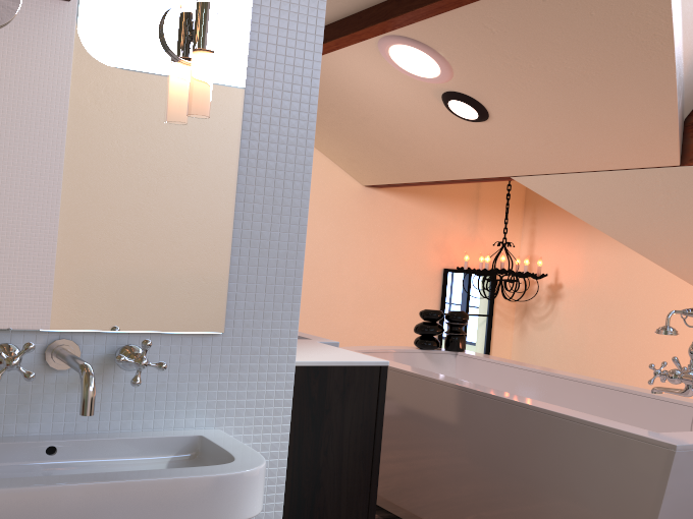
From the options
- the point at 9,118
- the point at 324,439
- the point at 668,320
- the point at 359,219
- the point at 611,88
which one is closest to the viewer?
the point at 9,118

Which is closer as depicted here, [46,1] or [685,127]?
[46,1]

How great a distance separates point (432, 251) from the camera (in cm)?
616

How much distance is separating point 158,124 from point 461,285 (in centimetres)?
476

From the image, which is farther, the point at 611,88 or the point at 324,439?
the point at 611,88

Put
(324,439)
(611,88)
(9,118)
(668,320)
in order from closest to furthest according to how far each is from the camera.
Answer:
(9,118) → (324,439) → (668,320) → (611,88)

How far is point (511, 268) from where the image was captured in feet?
19.4

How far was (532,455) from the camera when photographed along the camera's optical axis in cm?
295

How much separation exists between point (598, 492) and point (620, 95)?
4.97 ft

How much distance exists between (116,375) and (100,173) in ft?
1.23

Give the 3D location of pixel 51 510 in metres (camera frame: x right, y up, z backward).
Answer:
(-0.43, -0.37, -1.32)

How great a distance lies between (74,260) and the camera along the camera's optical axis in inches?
64.0

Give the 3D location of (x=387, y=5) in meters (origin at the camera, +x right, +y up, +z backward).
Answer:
(0.16, 1.00, -3.56)

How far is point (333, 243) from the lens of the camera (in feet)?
19.0

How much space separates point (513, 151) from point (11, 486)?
11.0 feet

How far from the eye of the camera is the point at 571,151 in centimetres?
398

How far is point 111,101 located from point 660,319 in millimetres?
4401

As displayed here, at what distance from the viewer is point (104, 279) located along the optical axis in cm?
165

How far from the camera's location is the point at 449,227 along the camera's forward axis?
623 cm

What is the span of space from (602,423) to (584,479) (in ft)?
0.62

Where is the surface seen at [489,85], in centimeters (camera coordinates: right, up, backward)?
(61, 74, -383)

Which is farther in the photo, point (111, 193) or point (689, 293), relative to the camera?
point (689, 293)

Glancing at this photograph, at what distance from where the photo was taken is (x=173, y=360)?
174 cm
